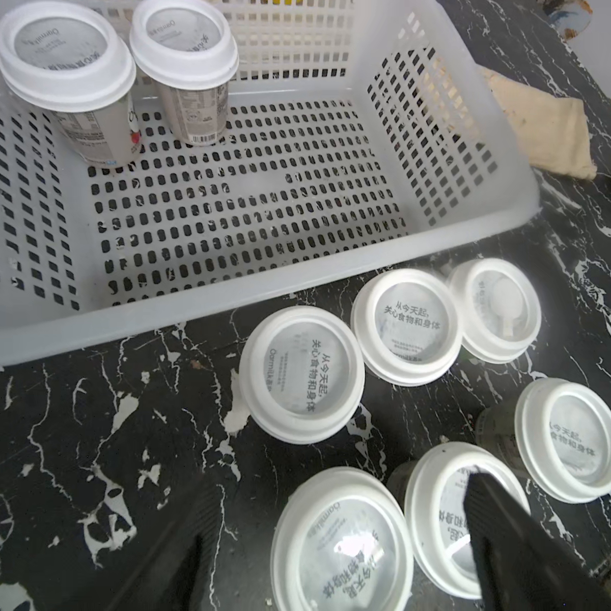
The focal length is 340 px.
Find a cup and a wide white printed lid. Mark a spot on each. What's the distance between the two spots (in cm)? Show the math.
Cup: at (183, 45), depth ≈ 24.7 cm
Wide white printed lid: at (342, 550), depth ≈ 16.7 cm
Difference in the image plane ≈ 30.9 cm
Depth difference = 24.7 - 16.7 = 8.0 cm
Total distance = √(difference in the image plane² + depth difference²) = √(30.9² + 8.0²) = 31.9 cm
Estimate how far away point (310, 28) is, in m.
0.30
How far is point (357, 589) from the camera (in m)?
0.16
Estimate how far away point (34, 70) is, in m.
0.19
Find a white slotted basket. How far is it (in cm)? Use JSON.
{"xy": [44, 255], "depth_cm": 20.4}
